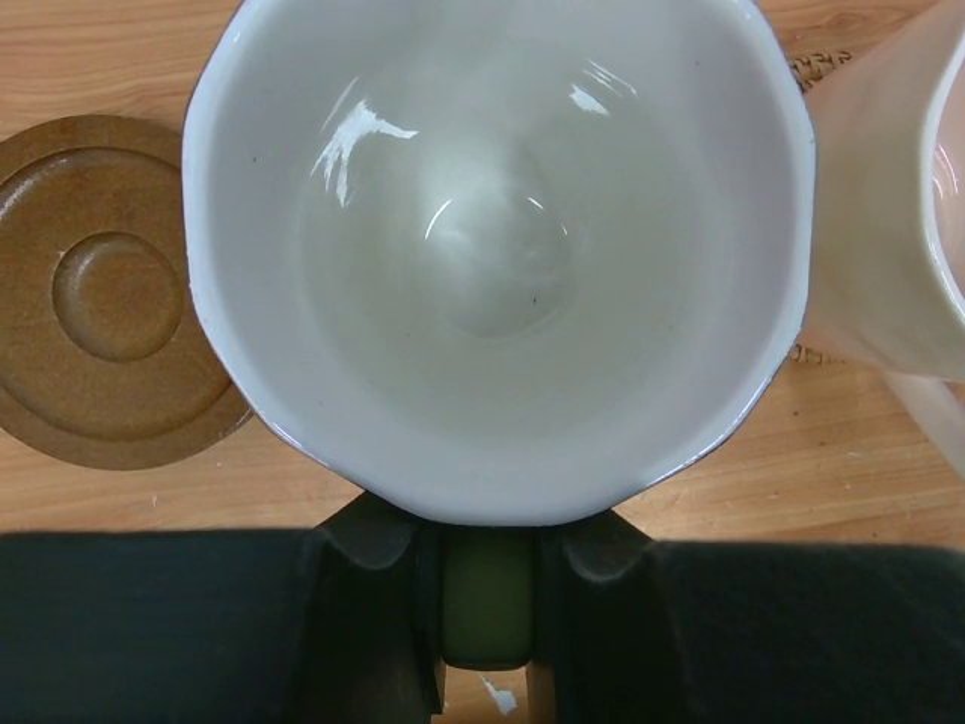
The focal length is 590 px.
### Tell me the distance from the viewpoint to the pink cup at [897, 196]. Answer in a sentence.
The pink cup at [897, 196] sits about 10.5 cm away.

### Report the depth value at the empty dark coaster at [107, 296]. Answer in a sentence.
I'd say 18.6 cm.

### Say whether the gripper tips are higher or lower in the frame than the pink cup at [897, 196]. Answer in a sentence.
In the frame, the gripper tips appear lower than the pink cup at [897, 196].

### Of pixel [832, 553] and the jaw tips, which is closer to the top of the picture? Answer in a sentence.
The jaw tips are nearer the top of the picture than pixel [832, 553].

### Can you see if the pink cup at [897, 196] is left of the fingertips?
No

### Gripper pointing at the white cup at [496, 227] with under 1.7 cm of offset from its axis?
No

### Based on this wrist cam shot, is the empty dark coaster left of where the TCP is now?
Yes

